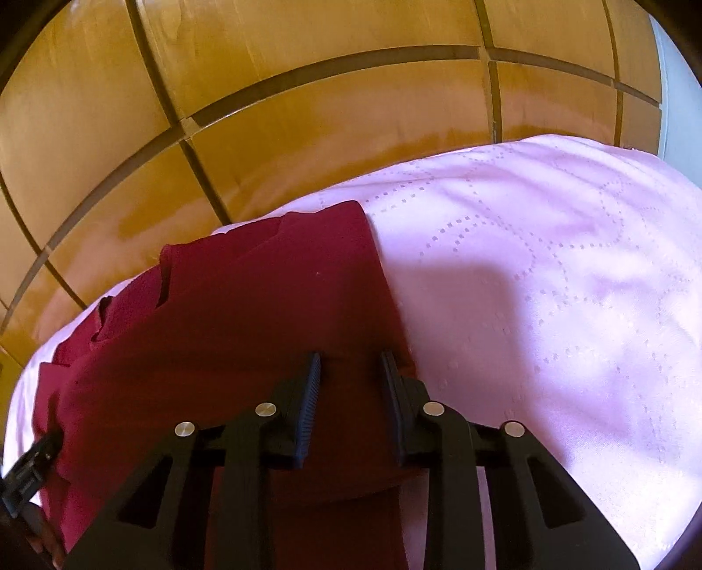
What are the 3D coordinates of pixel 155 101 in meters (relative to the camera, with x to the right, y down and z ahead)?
(-0.198, -0.195, 0.167)

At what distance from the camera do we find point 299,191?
284 millimetres

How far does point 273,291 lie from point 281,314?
15mm

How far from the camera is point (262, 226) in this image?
195mm

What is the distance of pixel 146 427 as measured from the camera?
0.10m

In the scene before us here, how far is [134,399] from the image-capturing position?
112mm

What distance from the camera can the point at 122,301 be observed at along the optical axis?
187 millimetres

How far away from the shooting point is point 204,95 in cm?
18.2

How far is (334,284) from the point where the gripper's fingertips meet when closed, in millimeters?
42

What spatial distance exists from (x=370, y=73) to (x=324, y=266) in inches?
8.20

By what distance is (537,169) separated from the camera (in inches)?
7.86

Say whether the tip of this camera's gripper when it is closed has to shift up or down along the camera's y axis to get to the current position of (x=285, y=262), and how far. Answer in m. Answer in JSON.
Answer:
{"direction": "up", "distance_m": 0.053}

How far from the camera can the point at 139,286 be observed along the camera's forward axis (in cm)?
18.9

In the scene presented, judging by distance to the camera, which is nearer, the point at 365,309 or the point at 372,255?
the point at 365,309

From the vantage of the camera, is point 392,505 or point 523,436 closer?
point 523,436

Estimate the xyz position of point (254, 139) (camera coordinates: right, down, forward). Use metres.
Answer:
(-0.097, -0.155, 0.230)

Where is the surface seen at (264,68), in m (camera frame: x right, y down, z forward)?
(-0.080, -0.209, 0.178)

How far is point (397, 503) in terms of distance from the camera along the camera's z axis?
0.08 meters

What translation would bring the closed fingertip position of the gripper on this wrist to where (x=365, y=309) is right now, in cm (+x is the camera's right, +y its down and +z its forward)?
(0.6, -2.9, -0.4)

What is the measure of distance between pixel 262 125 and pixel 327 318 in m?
0.22

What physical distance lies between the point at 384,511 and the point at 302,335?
0.09 metres

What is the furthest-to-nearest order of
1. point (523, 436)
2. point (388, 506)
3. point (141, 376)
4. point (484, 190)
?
point (484, 190) → point (141, 376) → point (388, 506) → point (523, 436)

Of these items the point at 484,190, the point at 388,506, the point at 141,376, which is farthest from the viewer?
the point at 484,190

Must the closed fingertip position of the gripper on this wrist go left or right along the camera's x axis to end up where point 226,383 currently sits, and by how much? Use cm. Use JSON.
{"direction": "left", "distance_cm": 6.2}

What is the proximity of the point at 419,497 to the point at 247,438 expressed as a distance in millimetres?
72

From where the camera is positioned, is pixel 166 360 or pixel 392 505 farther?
pixel 166 360

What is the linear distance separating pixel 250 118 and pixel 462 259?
0.23m
